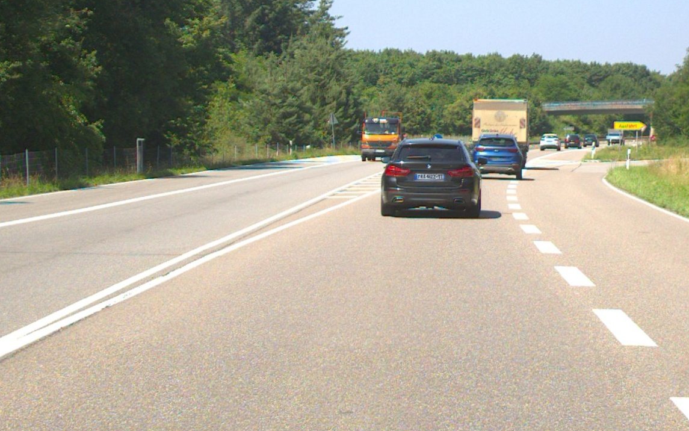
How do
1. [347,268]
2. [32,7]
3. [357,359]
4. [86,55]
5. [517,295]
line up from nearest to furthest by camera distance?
[357,359]
[517,295]
[347,268]
[32,7]
[86,55]

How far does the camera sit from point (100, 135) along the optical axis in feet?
261

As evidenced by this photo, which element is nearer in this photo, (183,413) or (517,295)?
(183,413)

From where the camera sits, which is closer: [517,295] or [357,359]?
[357,359]

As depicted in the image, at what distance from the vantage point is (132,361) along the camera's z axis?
1354 centimetres

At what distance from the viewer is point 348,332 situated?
1560cm

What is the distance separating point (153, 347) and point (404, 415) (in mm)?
3842

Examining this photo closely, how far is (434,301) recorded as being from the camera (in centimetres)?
1838

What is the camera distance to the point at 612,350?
47.6ft

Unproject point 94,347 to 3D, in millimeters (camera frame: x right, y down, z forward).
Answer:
(-1742, 908, 14499)

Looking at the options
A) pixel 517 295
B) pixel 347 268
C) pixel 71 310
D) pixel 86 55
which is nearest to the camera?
pixel 71 310

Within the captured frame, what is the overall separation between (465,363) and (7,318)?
15.1 feet

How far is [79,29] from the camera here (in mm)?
77612

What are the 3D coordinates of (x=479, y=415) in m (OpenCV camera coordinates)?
(0.73, 1.07, 11.12)

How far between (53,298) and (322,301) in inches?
93.7

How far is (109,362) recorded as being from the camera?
13448 mm

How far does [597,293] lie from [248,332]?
16.7 feet

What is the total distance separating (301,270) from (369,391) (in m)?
10.5

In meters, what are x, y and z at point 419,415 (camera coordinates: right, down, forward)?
(0.40, 1.06, 11.08)

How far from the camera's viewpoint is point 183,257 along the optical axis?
24.6 m

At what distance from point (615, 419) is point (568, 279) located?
1011 centimetres

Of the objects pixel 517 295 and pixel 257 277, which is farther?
pixel 257 277

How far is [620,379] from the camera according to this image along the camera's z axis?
12.7 meters
